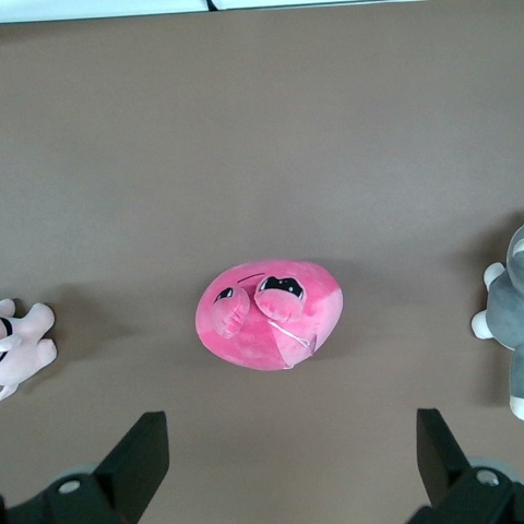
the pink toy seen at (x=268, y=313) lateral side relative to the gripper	left
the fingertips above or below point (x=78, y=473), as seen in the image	above
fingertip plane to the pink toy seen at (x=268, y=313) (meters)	0.285
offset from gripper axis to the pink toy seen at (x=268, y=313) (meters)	left: 0.042 / down: 0.026
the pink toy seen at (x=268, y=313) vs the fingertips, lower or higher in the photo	higher
